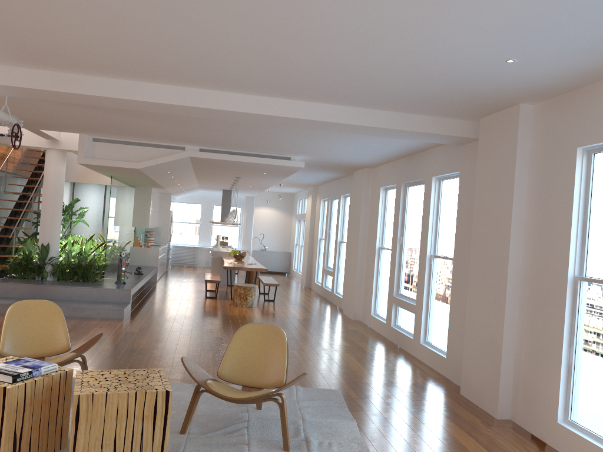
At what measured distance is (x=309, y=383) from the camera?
5.25 m

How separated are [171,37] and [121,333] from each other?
4441mm

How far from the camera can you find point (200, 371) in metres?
3.92

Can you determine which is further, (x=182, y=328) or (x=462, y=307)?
(x=182, y=328)

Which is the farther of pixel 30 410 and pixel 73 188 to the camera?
pixel 73 188

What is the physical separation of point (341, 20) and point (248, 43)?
80cm

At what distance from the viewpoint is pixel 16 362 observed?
10.9 feet

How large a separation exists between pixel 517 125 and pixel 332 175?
6.32 metres

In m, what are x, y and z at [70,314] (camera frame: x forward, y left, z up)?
(7.65, 3.39, -1.30)

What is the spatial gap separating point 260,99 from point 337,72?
1156 millimetres

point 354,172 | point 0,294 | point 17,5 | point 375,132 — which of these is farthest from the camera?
point 354,172

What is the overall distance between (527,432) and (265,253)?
523 inches

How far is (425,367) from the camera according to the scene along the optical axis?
6254 millimetres

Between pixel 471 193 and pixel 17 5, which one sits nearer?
pixel 17 5

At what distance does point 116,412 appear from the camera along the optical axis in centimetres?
302

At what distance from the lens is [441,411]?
4.71 meters

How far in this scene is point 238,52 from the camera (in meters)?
3.82

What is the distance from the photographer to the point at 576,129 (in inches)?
160

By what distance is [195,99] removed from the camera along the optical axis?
4950 millimetres

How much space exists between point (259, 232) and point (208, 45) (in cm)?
1401

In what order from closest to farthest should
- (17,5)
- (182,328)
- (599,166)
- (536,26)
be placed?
(536,26)
(17,5)
(599,166)
(182,328)

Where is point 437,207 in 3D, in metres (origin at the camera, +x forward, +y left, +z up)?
(6.66, -1.74, 0.24)

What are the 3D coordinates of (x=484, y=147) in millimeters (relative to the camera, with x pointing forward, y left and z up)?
(5170, -1816, 778)
